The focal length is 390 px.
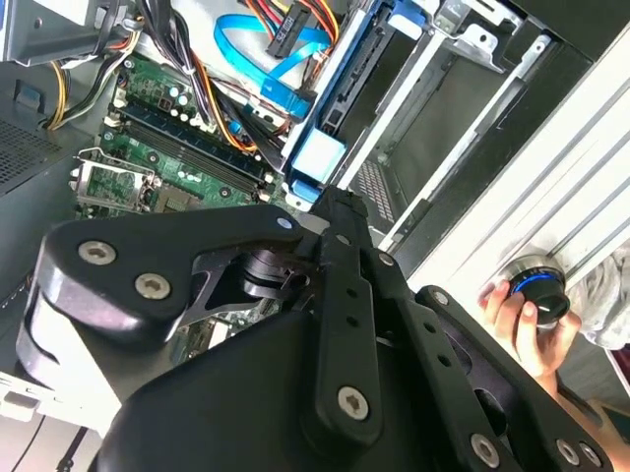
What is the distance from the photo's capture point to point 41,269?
6.6cm

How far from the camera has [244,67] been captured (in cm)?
17.9

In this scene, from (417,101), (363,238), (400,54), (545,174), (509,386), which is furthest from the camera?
(545,174)

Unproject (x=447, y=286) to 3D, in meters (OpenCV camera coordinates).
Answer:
(0.162, 0.063, 0.469)

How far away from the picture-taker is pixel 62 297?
6.5cm

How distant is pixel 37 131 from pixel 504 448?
16.11 inches

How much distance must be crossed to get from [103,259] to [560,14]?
0.663ft

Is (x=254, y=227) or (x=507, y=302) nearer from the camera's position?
(x=254, y=227)

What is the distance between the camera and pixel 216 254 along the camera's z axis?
0.09 meters

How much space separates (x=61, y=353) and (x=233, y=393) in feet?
0.11

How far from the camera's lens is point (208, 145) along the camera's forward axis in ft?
1.13

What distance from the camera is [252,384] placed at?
6.6cm

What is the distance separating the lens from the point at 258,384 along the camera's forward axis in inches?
2.60

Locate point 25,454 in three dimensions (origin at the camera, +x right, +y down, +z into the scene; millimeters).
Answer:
(-875, 671, 1175)

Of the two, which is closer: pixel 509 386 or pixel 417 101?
pixel 509 386

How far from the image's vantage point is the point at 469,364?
0.10 m

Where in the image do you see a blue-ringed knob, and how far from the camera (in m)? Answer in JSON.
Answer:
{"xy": [538, 286], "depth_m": 0.418}

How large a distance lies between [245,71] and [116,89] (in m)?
0.22
